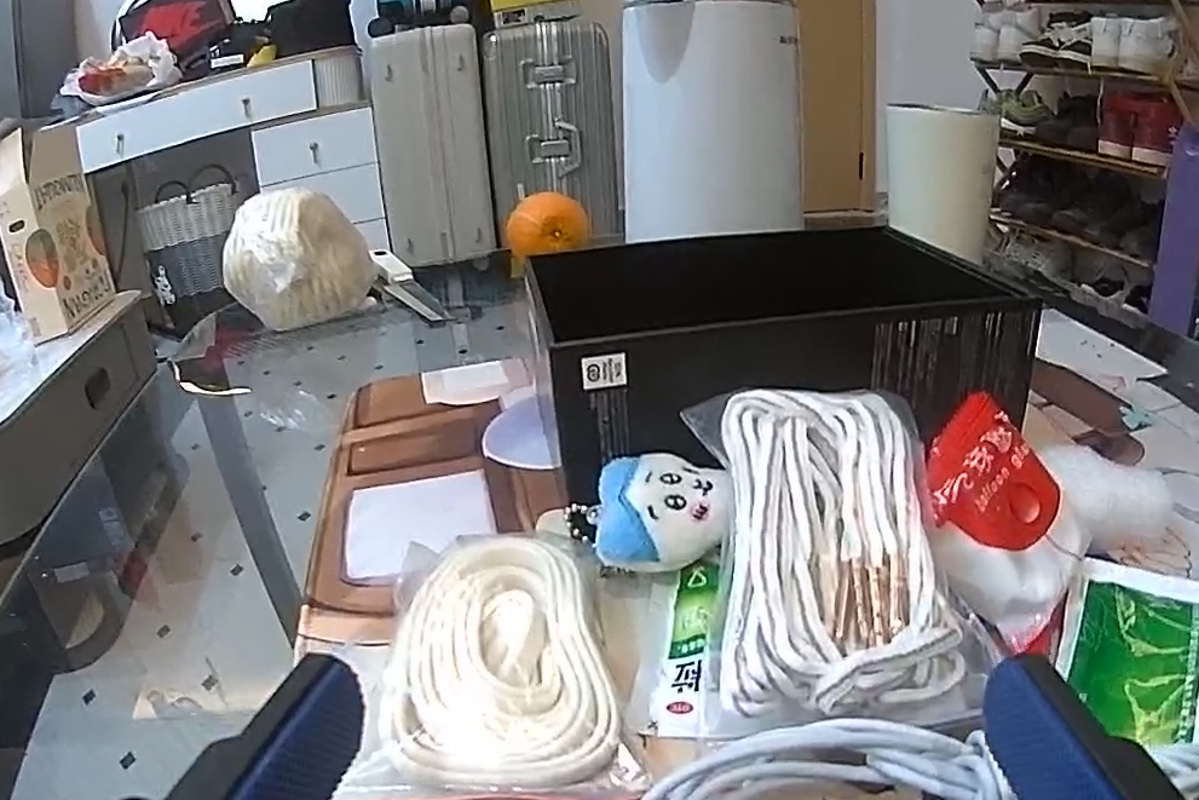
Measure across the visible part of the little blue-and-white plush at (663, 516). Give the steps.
Physical size ≈ 3.6 cm
Opposite edges: (660, 571), (668, 453)
Size in the image = sqrt((668 - 660)^2 + (571 - 453)^2) = 118 px
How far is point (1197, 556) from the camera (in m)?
0.221
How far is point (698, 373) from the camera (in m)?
0.222
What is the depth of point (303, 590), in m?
0.227
